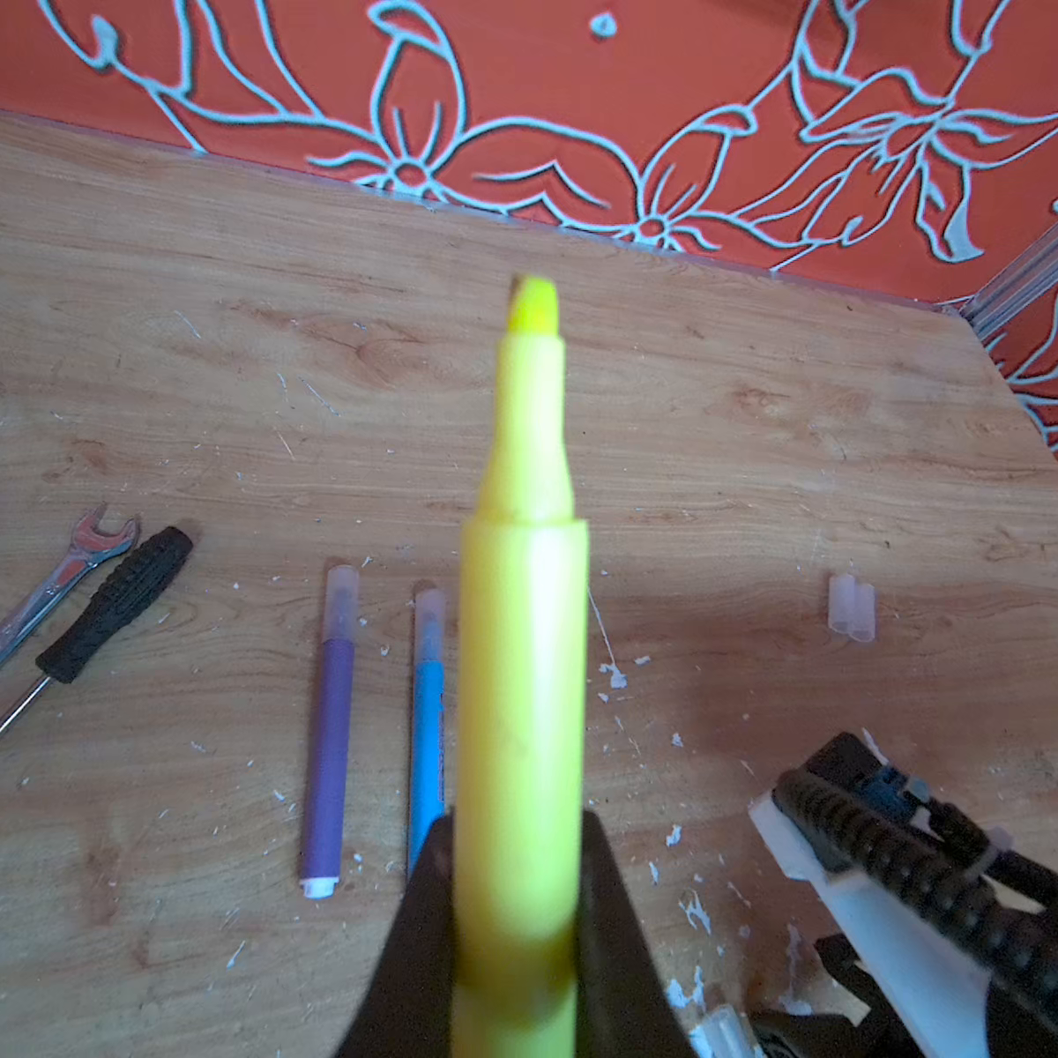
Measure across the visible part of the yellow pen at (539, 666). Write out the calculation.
Actual size ≈ 1.5 cm
Opposite edges: (459, 665), (585, 668)
Apparent size = sqrt((585 - 459)^2 + (668 - 665)^2) = 126 px
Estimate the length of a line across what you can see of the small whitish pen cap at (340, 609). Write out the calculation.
Actual size ≈ 3.6 cm
Opposite edges: (338, 639), (345, 563)
Apparent size = sqrt((345 - 338)^2 + (639 - 563)^2) = 76 px
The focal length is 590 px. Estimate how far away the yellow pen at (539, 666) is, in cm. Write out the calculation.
Distance from the camera = focal length * actual size / apparent size = 590 * 1.5 / 126 = 7.0 cm
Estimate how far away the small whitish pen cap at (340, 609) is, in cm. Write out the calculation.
Distance from the camera = focal length * actual size / apparent size = 590 * 3.6 / 76 = 27.9 cm
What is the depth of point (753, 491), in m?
0.438
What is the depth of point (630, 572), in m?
0.370
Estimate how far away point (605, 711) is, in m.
0.321
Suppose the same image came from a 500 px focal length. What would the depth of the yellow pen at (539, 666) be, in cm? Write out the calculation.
Distance from the camera = focal length * actual size / apparent size = 500 * 1.5 / 126 = 6.0 cm
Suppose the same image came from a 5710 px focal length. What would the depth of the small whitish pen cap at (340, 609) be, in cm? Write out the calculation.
Distance from the camera = focal length * actual size / apparent size = 5710 * 3.6 / 76 = 270.5 cm
